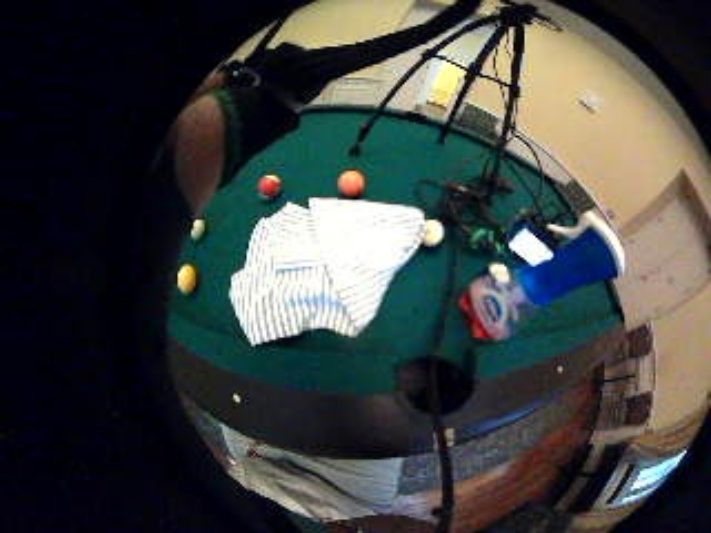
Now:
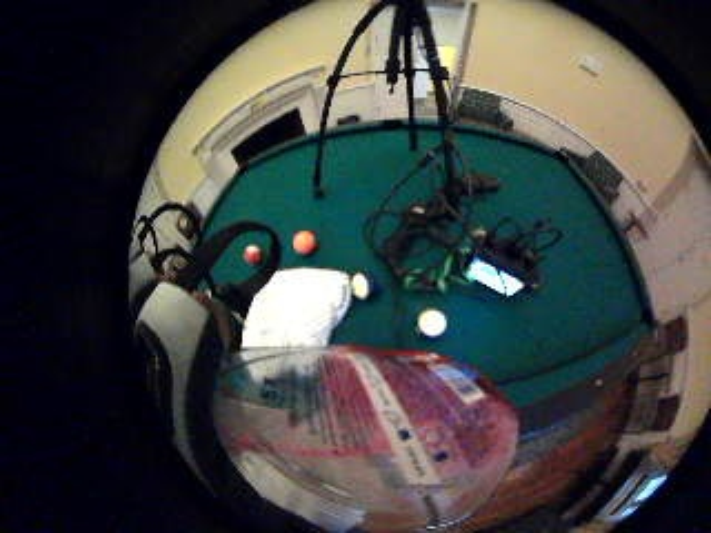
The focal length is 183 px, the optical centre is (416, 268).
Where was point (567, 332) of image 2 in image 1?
[570, 301]
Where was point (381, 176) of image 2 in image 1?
[416, 154]
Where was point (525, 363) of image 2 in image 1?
[551, 320]
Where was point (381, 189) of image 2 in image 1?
[419, 165]
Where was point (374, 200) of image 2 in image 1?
[415, 172]
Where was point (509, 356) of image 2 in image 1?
[541, 313]
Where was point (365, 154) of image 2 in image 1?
[395, 134]
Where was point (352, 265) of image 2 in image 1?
hidden
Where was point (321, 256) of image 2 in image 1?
hidden
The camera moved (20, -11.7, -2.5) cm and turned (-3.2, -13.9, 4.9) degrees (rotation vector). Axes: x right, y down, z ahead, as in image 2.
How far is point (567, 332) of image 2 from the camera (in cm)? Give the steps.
In image 1: (570, 301)
Lens distortion: too large to triangulate
Depth ≈ 32.3 cm
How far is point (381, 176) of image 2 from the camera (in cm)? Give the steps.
In image 1: (416, 154)
Lens distortion: too large to triangulate
Depth ≈ 51.3 cm
